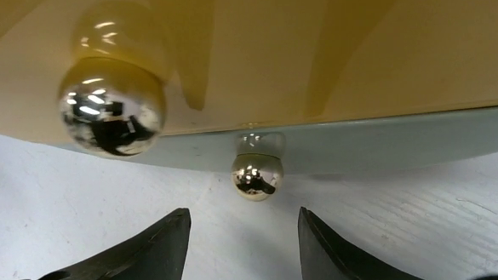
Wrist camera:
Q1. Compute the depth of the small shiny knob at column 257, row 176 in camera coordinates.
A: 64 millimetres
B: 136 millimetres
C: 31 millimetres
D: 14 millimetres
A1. B

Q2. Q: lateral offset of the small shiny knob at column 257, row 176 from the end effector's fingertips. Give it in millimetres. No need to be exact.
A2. Right by 6 millimetres.

